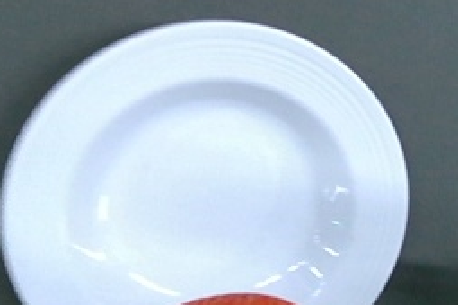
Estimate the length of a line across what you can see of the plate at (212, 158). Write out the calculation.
Physical size ≈ 21.8 cm
Edge pixels: (0, 217), (402, 158)
Size in the image = √((402 − 0)² + (217 − 158)²) = 406 px
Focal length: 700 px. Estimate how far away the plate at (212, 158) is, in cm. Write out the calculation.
Distance = focal length × physical size ÷ size in the image = 700 × 21.8 ÷ 406 = 37.6 cm
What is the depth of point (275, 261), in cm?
42.2
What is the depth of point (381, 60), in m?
0.404
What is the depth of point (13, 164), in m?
0.345
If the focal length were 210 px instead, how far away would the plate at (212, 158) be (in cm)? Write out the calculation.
Distance = focal length × physical size ÷ size in the image = 210 × 21.8 ÷ 406 = 11.3 cm
